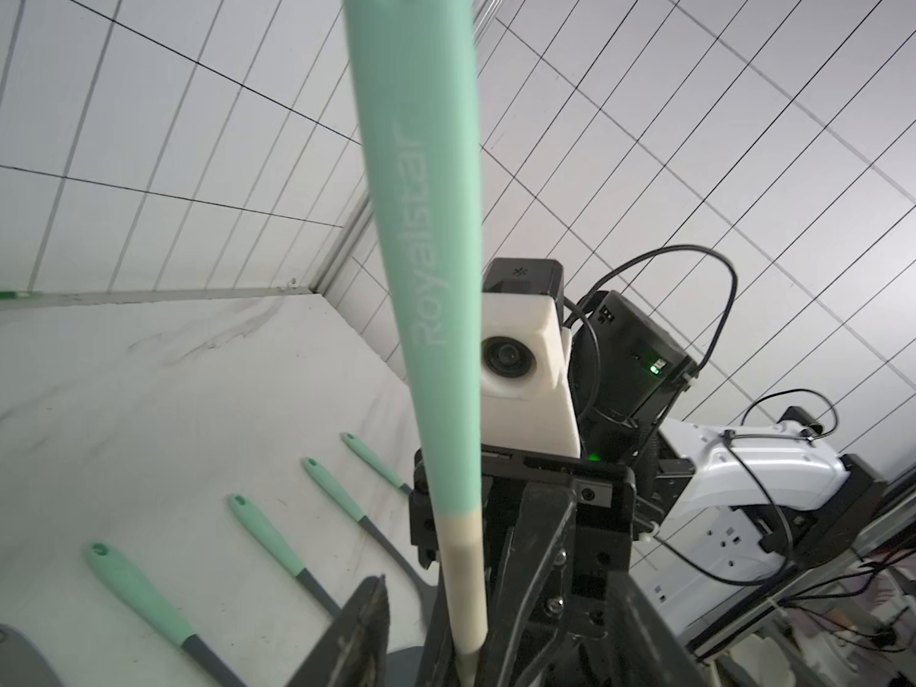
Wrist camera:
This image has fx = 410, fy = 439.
The approach depth from the fingertips to the grey shaft at column 14, row 663 is about 10 cm.
On the wrist cam picture, the grey shaft at column 14, row 663 is away from where the fingers aim, vertically, by 20 cm down.
In this image, the grey shaft at column 14, row 663 sits on the gripper's left.
Relative to my fingers, the handle at column 109, row 563 is on my left.
Along the camera's viewing axis, the handle at column 109, row 563 is 34 cm out.
